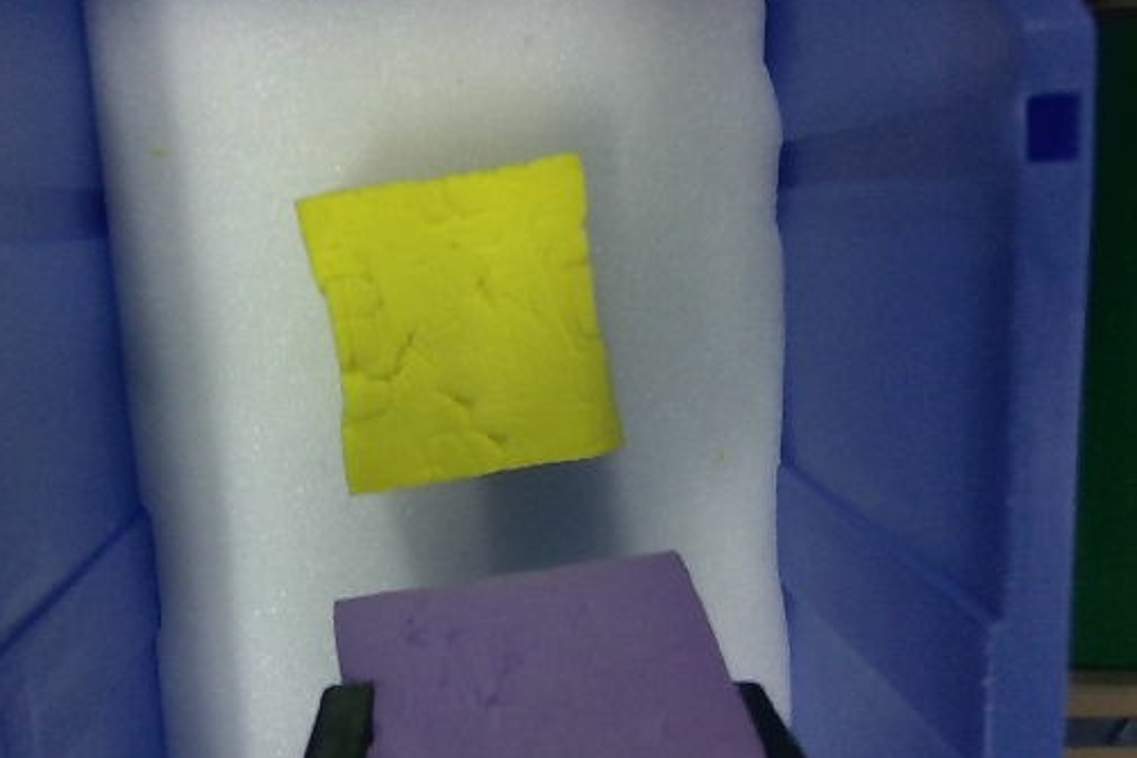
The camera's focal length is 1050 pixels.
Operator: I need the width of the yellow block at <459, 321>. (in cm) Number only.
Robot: 5
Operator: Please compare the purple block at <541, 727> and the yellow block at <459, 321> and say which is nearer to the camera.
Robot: purple block
